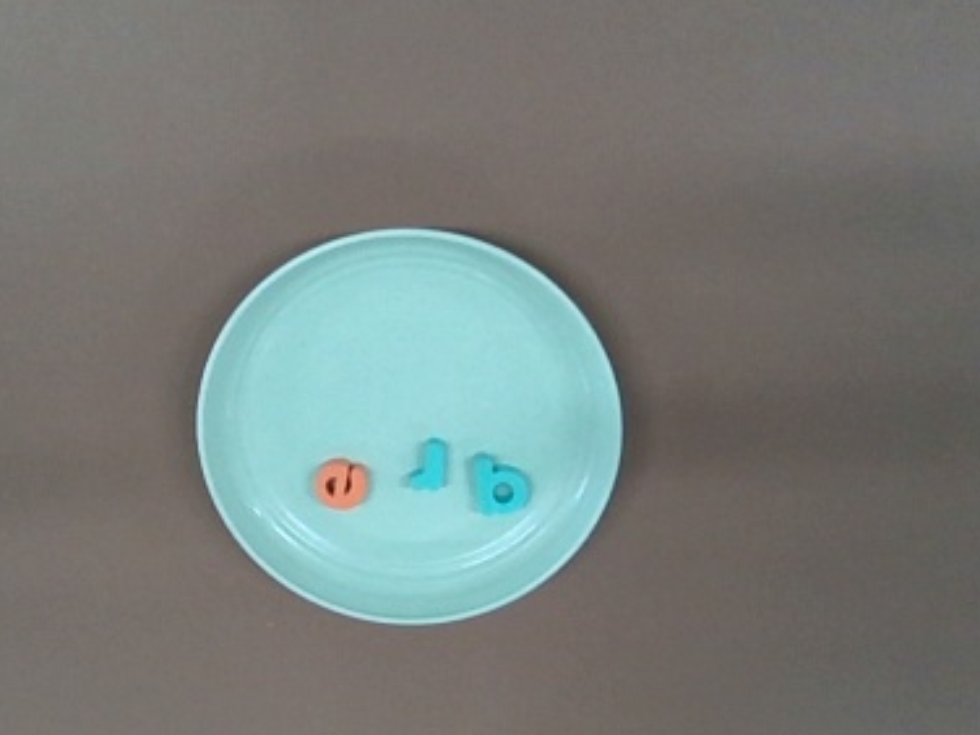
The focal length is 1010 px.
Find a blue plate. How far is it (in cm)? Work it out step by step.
Location: (387, 353)
Edge pixels: (199, 426), (621, 426)
Size in the image = 621 - 199 = 422 px
Real size ≈ 19.7 cm
Depth = focal length × real size / size in the image = 1010 × 19.7 / 422 = 47.1 cm
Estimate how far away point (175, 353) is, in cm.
48.5
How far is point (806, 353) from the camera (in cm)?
47.2
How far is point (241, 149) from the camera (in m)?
0.446
